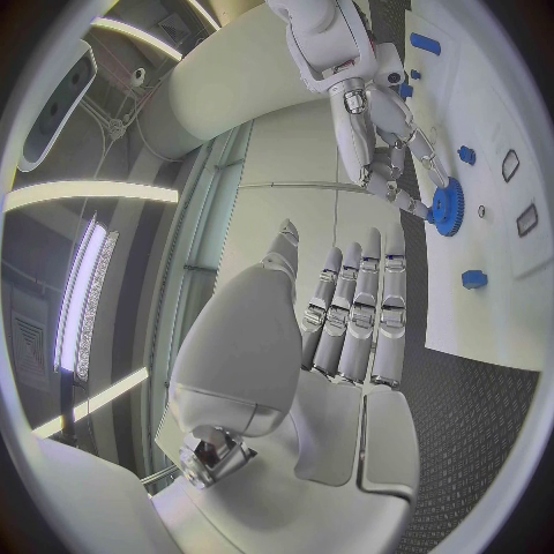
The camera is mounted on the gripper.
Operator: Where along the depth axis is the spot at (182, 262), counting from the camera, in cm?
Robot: Approx. 179.4 centimeters
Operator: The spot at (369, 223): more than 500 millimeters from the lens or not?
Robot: Yes
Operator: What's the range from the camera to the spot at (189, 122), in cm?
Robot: Approx. 112.4 centimeters
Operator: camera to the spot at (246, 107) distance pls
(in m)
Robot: Approx. 1.111 meters
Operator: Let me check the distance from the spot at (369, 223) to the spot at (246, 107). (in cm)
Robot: Approx. 136.4 centimeters
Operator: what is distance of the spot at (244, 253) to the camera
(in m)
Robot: Approx. 1.207 meters
